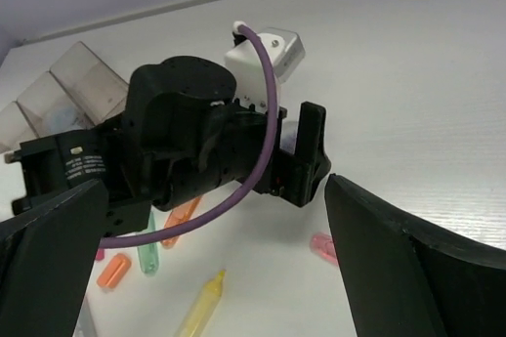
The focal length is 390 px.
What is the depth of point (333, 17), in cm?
57.1
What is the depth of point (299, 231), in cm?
42.6
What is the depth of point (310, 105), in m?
0.337
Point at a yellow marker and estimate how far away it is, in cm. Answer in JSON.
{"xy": [189, 333], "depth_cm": 40.6}
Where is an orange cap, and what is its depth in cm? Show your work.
Position in the image: (112, 274)
Edge pixels: (103, 287), (126, 255)
Apparent span = √((126 − 103)² + (287 − 255)²) = 39 px
Real span ≈ 4.6 cm
Distance from the camera = focal length × real span ÷ apparent span = 390 × 4.6 ÷ 39 = 46.0 cm
